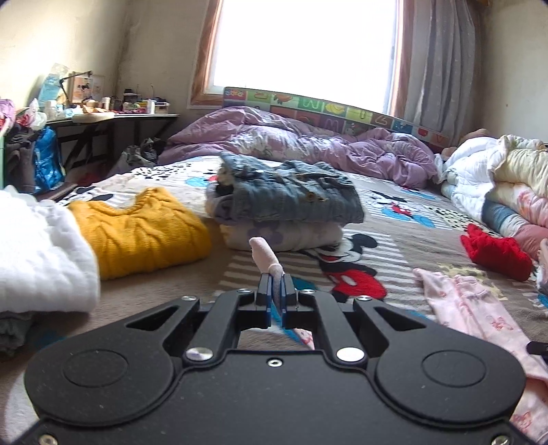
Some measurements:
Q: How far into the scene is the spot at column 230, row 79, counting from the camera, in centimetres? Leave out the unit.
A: 163.9
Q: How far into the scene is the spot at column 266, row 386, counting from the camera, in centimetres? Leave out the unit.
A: 5.0
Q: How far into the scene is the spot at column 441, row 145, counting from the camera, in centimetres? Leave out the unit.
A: 157.2
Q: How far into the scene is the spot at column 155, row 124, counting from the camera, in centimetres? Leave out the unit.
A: 167.9
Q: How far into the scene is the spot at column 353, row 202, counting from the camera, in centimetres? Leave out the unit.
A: 41.2
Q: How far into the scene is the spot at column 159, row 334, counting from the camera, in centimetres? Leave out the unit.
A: 6.5
